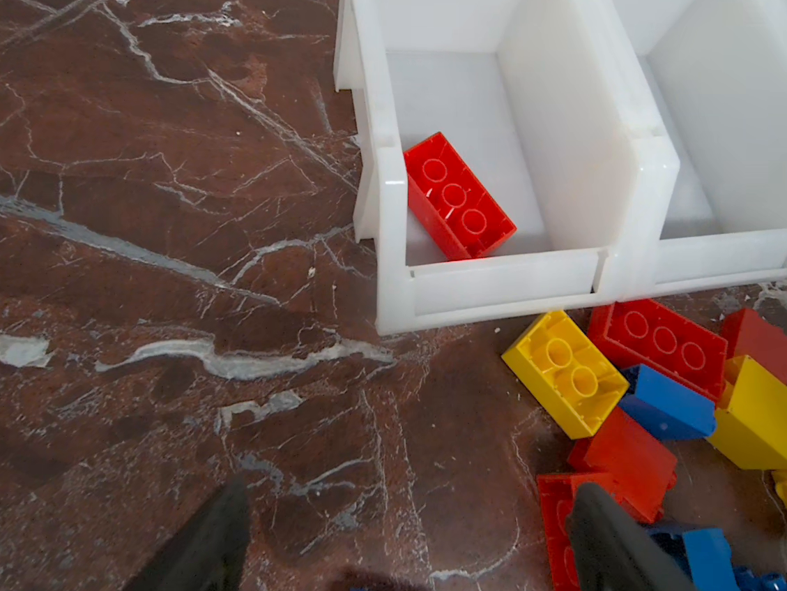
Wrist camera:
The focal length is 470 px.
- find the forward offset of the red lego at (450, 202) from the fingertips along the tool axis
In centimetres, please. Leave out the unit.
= 17
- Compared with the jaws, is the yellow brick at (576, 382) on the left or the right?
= right
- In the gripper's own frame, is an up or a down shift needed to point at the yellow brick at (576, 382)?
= down
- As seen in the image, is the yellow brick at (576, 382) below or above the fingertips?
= above
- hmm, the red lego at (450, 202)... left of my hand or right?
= right
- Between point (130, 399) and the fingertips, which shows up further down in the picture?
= the fingertips
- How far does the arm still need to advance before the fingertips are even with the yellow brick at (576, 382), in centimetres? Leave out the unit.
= 11
